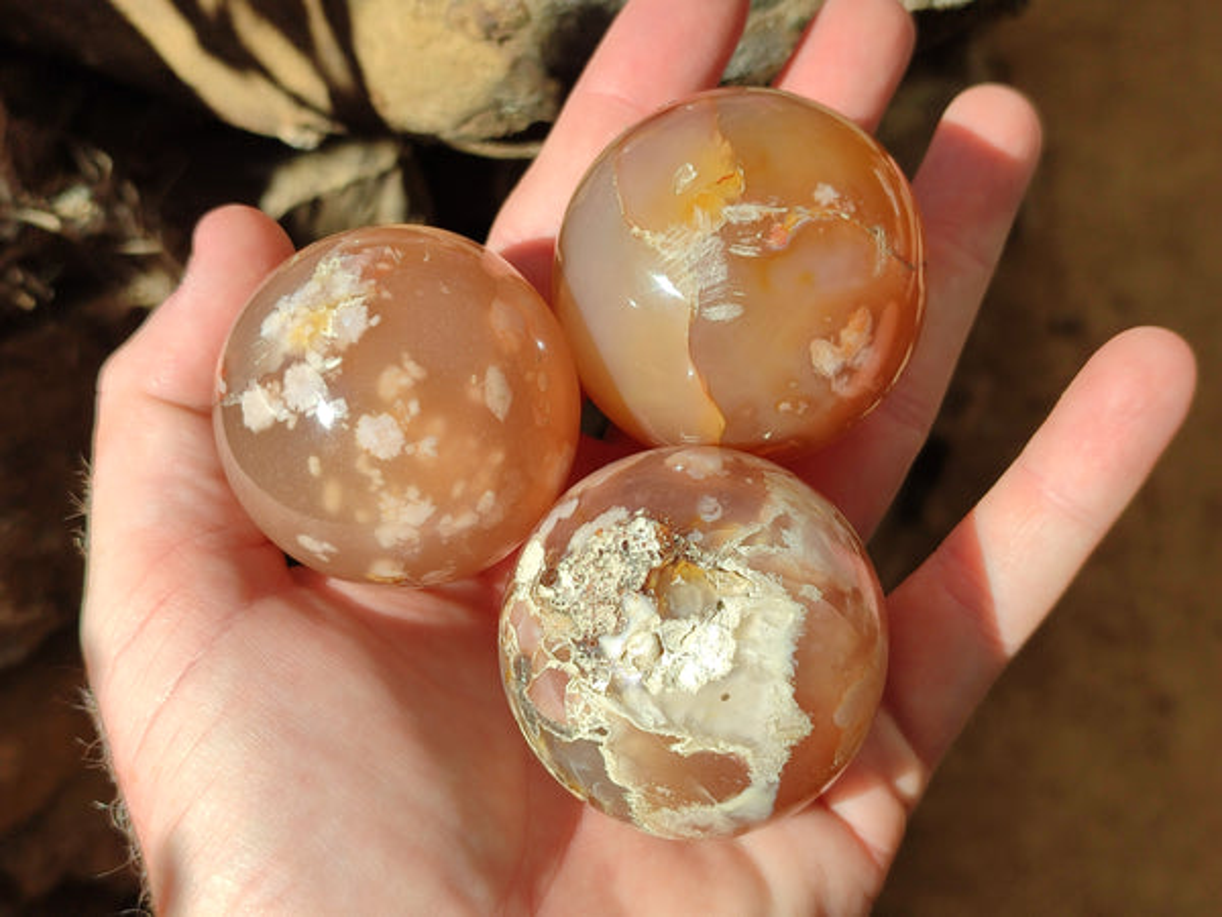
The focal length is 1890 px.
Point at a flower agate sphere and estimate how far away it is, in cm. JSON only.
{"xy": [693, 642], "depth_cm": 22.7}
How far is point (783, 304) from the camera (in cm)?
24.4
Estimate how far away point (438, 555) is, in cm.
24.8
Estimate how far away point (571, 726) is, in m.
0.232
